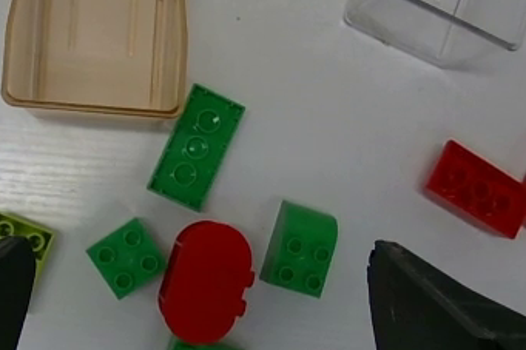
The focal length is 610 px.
Of the green brick located at x=195, y=150 and the tan container located at x=96, y=34, which is farther away from the fingertips on the gripper?
tan container

In the camera image, is the green lego located at x=304, y=235 up or down from the green brick located at x=195, y=150?
down

Tell me: right or left, which direction moves the gripper away from the green lego located at x=304, y=235?
left

